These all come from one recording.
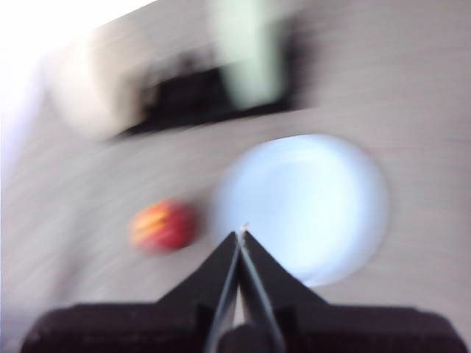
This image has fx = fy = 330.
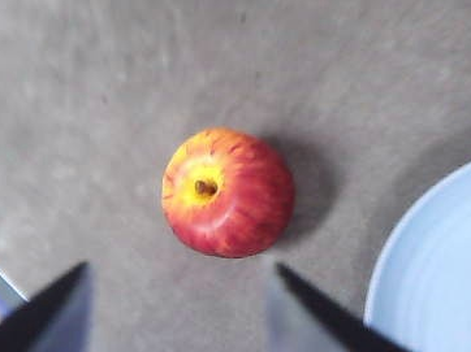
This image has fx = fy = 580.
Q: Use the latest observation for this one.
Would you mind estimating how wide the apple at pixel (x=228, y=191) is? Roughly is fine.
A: 8 centimeters
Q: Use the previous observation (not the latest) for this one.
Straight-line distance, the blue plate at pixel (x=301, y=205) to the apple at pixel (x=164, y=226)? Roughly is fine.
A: 19 centimeters
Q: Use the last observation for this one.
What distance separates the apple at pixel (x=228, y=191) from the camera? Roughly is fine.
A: 31 centimeters
